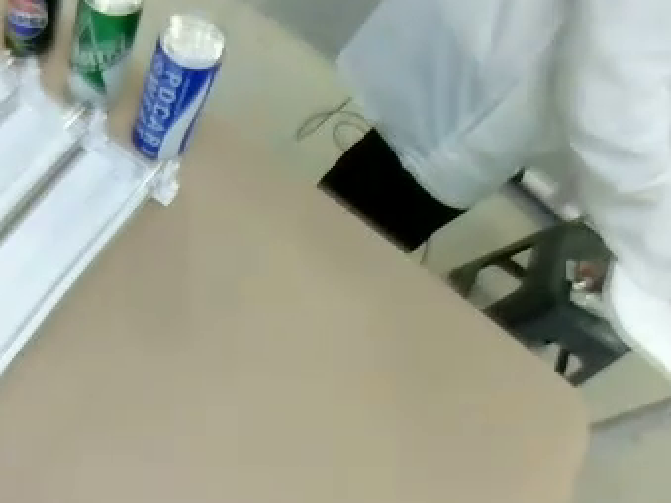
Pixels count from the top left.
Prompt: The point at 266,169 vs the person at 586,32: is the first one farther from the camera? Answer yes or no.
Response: yes

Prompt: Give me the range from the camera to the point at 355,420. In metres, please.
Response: around 0.540 metres

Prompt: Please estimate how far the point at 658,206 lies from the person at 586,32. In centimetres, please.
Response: around 16.2 centimetres

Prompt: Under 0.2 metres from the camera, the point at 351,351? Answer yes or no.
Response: no

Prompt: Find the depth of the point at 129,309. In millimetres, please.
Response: around 531 millimetres

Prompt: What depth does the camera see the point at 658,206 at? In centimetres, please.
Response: around 57.8 centimetres

